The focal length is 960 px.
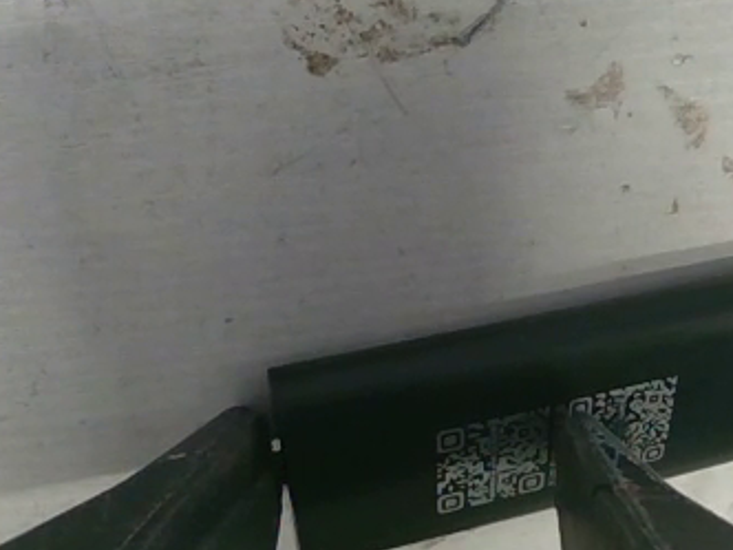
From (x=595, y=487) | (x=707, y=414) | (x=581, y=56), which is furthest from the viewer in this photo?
(x=707, y=414)

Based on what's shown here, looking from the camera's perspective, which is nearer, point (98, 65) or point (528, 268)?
point (98, 65)

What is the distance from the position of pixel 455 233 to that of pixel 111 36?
5.4 centimetres

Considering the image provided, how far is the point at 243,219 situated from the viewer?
5.14 inches

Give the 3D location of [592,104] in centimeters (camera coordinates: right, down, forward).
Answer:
(3.2, -2.4, 13.3)

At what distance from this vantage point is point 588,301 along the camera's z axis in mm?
154

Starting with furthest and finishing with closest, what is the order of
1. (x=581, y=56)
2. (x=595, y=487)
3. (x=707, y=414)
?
(x=707, y=414) > (x=581, y=56) > (x=595, y=487)

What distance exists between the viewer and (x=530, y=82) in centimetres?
12.9

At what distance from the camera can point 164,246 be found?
0.130m

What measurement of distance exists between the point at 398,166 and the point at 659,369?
5.3 cm

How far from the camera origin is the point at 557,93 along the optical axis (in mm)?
131

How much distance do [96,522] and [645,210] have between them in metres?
0.093

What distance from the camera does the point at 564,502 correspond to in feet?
0.428

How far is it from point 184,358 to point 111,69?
4.5 cm

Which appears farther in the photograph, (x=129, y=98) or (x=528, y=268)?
(x=528, y=268)

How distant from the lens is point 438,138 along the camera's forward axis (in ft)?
0.428

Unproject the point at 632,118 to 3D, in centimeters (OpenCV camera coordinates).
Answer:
(3.9, -2.3, 13.6)

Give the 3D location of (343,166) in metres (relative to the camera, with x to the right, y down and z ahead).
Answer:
(-0.003, -0.014, 0.130)

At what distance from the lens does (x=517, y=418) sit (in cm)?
14.5

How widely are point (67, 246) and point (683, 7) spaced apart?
0.287 ft

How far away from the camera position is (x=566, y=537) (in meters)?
0.126
